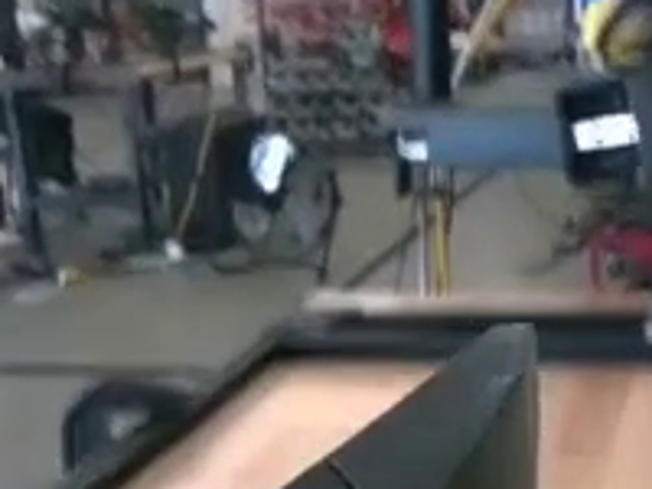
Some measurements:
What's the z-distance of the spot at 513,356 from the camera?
Approximately 0.10 metres
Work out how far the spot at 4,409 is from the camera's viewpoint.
Approximately 2.82 metres
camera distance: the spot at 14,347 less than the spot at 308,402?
No
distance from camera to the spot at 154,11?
Approximately 4.55 metres
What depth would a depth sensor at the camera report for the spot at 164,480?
Approximately 0.49 metres
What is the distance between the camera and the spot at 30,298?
Approximately 3.44 metres
